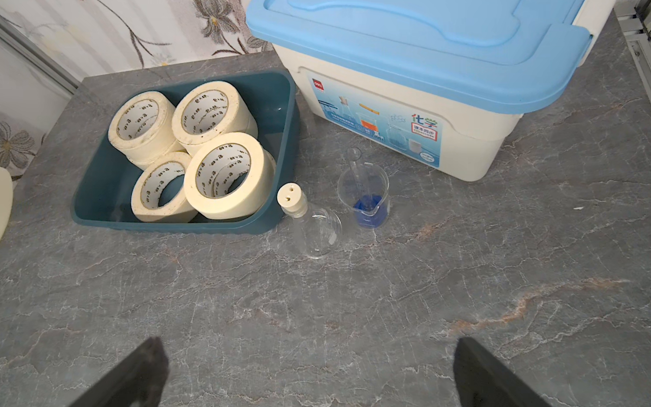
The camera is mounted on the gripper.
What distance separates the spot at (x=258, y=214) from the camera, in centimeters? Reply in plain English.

From the lens, the spot at (x=258, y=214) is about 35 cm away.

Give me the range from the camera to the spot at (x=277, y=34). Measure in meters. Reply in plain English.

The range from the camera to the spot at (x=277, y=34) is 0.31 m.

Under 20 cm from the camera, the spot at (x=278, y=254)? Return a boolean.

False

